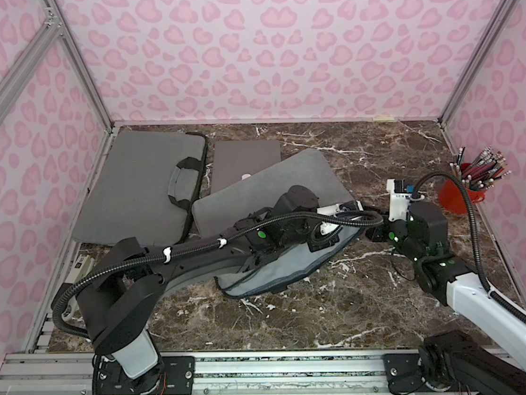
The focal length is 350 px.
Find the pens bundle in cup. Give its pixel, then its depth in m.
(478, 173), 0.922 m
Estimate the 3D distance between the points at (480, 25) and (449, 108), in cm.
29.9
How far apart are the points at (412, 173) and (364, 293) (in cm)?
42.2
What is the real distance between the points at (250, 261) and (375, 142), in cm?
75.3
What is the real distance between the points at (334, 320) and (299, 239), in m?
0.291
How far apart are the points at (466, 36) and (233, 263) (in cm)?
95.4
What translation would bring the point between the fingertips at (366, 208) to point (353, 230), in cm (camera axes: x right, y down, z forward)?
-3.8, 5.0, -2.4
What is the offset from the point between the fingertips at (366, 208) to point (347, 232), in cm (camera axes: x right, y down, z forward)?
-5.1, 5.6, -2.0
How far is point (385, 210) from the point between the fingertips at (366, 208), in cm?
8.1
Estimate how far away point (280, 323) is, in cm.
82.3
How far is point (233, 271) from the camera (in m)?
0.569
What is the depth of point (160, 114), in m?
1.251
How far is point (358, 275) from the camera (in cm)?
89.0
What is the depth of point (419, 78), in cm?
114.7
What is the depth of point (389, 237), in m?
0.752
